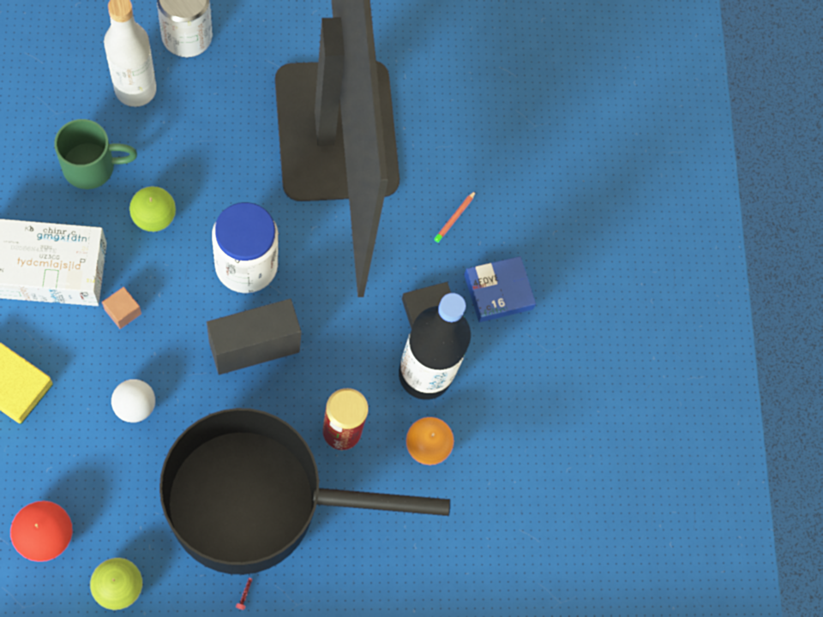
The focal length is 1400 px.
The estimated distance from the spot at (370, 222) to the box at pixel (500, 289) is 0.42 metres.
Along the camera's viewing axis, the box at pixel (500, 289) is 1.97 metres out.
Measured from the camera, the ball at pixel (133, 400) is 1.84 metres away.
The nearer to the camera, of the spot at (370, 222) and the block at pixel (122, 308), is the spot at (370, 222).
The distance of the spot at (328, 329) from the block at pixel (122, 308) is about 0.28 metres.
